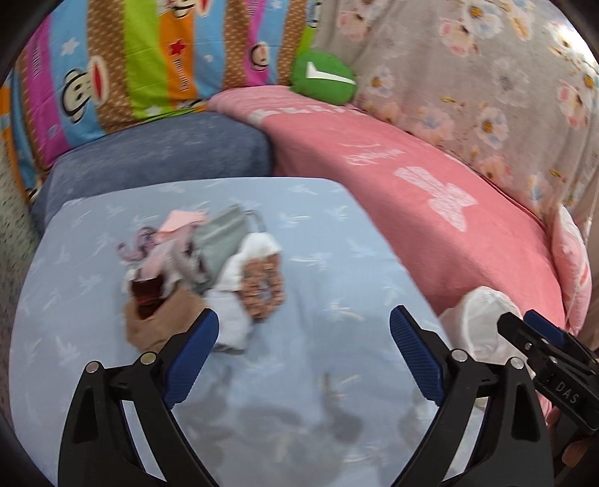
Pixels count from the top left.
Operator: Based on this photo, what's the distance between pixel (x=149, y=166) and pixel (x=385, y=229)?
a. 58 cm
b. 33 cm
Robot: a
Operator: I'd like the distance from the camera to pixel (x=149, y=166).
a. 45 cm
b. 24 cm
Robot: a
Operator: Pixel (x=233, y=290) closer than pixel (x=362, y=82)?
a. No
b. Yes
Robot: b
Operator: Compare the depth of pixel (x=385, y=229) and pixel (x=383, y=138). Which is farther?
a. pixel (x=383, y=138)
b. pixel (x=385, y=229)
Robot: a
Operator: How much distance lies between pixel (x=400, y=174) and pixel (x=383, y=138), point to point?
a. 73 cm
b. 47 cm
c. 30 cm
d. 19 cm
Robot: c
Operator: Which has the lower depth value, pixel (x=487, y=175) or pixel (x=400, y=174)?
a. pixel (x=400, y=174)
b. pixel (x=487, y=175)
Robot: a
